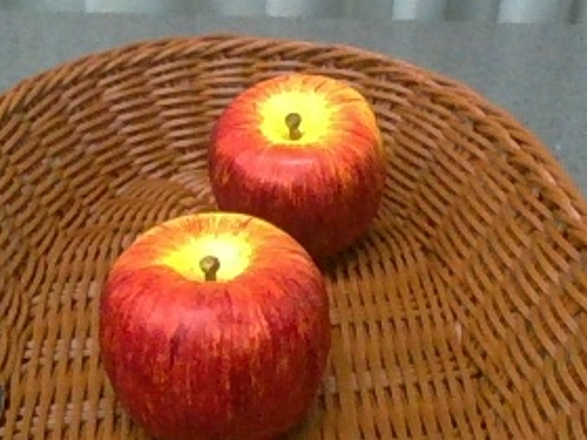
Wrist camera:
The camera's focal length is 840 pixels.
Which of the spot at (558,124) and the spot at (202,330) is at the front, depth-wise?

the spot at (202,330)

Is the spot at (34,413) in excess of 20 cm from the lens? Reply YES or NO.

YES

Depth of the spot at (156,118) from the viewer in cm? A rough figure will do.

around 40 cm

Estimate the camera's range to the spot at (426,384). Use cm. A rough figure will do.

around 30 cm

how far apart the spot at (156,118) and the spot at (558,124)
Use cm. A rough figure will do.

around 24 cm

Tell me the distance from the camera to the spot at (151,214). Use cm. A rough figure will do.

around 37 cm

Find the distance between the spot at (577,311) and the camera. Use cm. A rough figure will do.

around 27 cm

